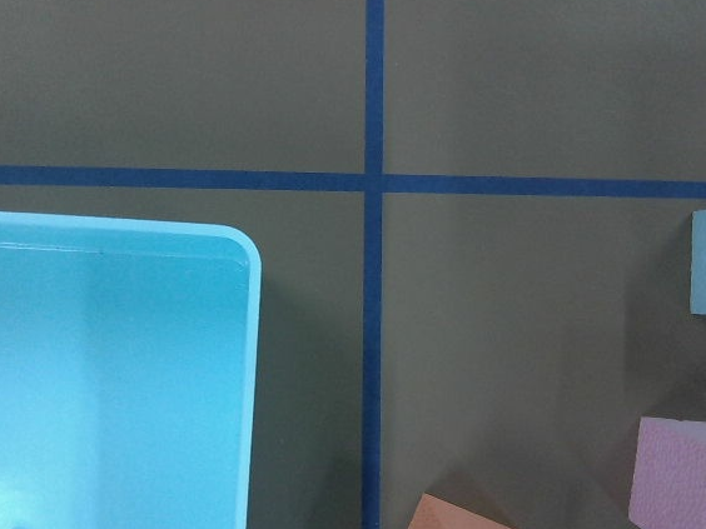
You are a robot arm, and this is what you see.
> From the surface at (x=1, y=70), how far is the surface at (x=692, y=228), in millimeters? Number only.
391
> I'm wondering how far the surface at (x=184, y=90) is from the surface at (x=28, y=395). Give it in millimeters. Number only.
180
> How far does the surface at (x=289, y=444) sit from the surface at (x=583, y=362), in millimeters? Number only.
171
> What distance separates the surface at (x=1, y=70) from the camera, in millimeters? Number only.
299
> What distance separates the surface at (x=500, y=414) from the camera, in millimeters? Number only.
328
